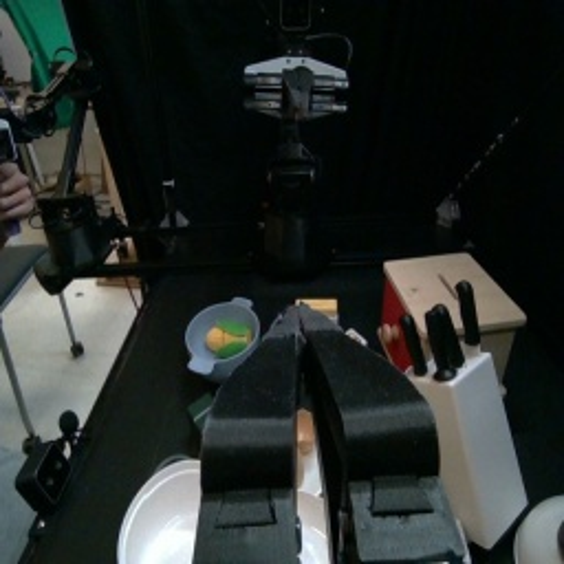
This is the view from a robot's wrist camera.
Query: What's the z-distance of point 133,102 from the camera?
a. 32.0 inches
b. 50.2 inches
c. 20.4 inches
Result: a
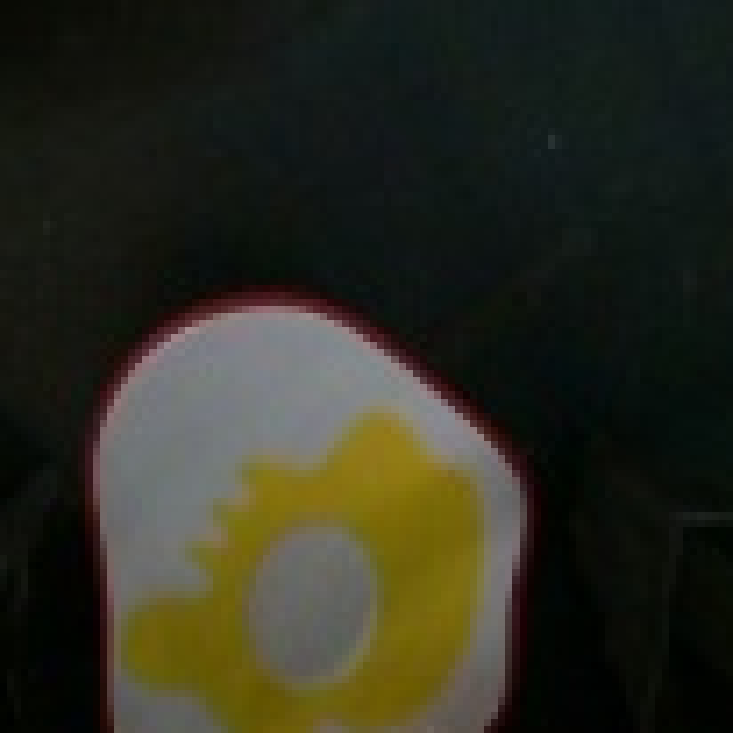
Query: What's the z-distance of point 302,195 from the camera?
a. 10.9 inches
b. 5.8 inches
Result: b
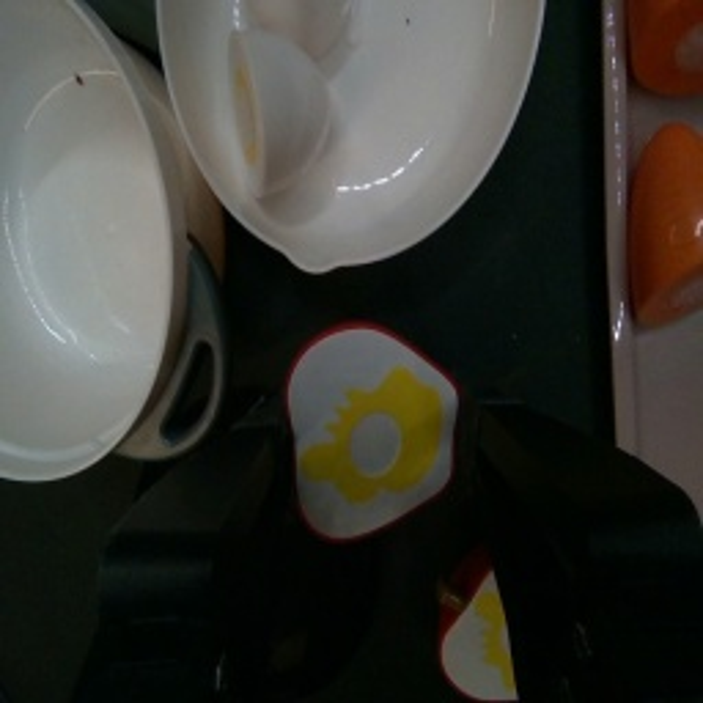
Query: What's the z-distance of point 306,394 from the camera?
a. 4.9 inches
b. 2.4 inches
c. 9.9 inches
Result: a
